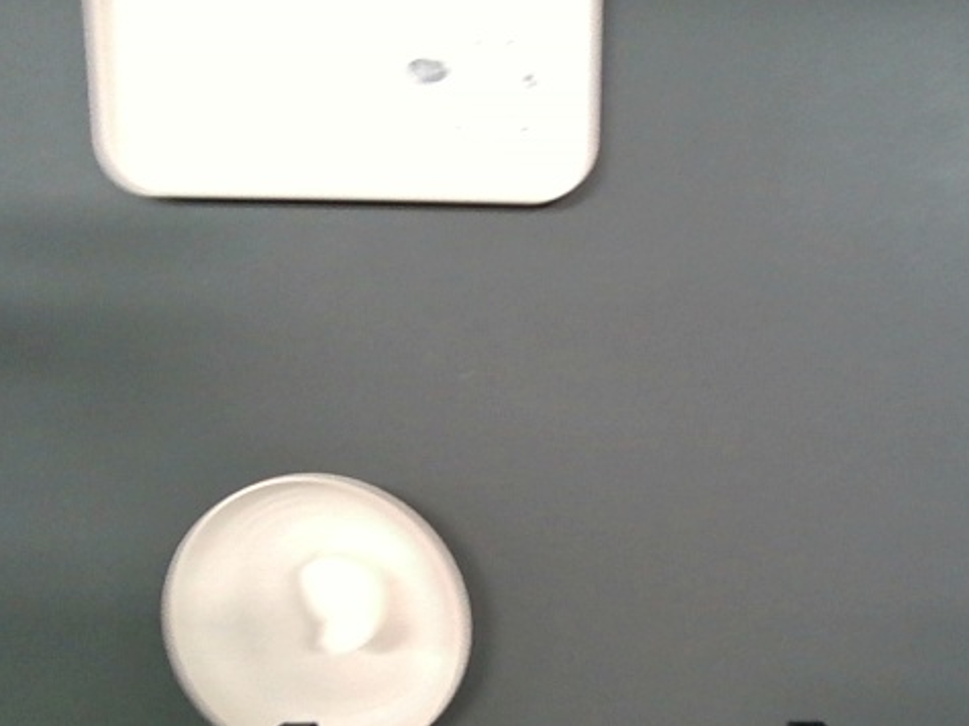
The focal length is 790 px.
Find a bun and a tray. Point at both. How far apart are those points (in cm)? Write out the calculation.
Bun: pixel (343, 600), depth ≈ 52.9 cm
Tray: pixel (302, 100), depth ≈ 48.4 cm
Offset in the image plane ≈ 31.6 cm
Depth offset = 52.9 - 48.4 = 4.5 cm
Straight-line distance = √(offset in the image plane² + depth offset²) = √(31.6² + 4.5²) = 31.9 cm
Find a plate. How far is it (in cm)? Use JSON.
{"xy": [219, 592], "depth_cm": 53.0}
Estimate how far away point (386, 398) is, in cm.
51.4
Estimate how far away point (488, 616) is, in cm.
53.5
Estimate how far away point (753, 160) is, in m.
0.488
